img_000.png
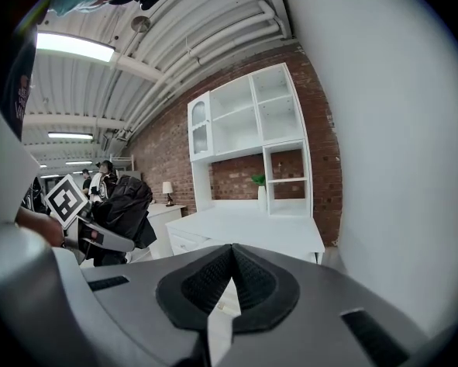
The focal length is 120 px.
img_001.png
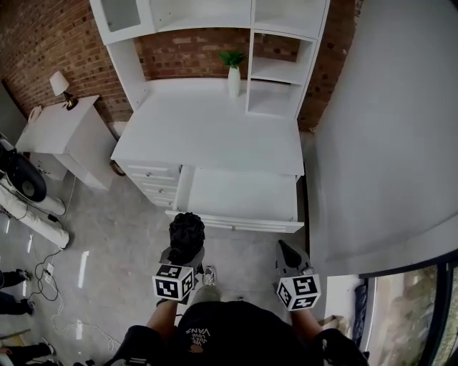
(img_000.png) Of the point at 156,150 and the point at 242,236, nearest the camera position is the point at 242,236.
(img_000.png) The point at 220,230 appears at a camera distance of 27 in.
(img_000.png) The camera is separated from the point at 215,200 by 56 in.
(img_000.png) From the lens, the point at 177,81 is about 51 in away.
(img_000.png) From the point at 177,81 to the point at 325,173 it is 84 in.
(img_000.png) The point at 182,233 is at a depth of 29 in.
